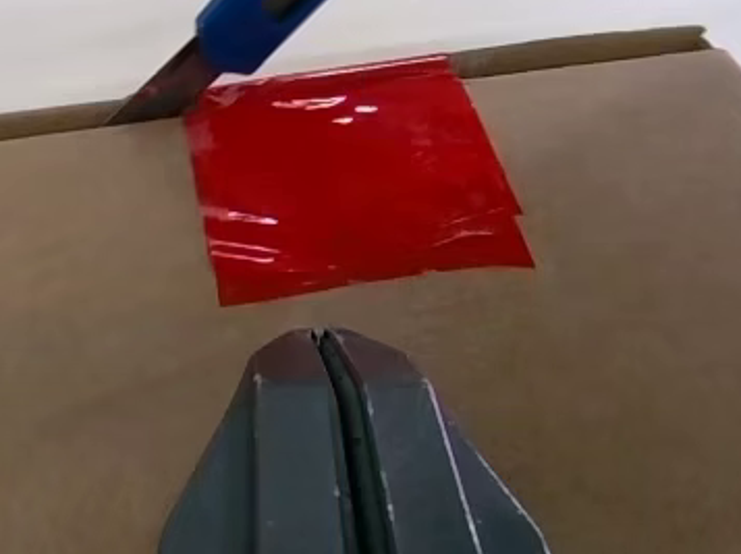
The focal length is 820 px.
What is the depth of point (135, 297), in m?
0.116
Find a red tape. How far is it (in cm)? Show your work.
Position in the image: (355, 175)
Edge pixels: (200, 197), (498, 159)
Size in the image = sqrt((498 - 200)^2 + (197 - 159)^2) = 300 px
Actual size: about 4.8 cm
Distance = focal length * actual size / size in the image = 820 * 4.8 / 300 = 13.1 cm
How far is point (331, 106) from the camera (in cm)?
13.7
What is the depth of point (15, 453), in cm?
10.1
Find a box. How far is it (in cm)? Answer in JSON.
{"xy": [692, 389], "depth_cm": 10.5}
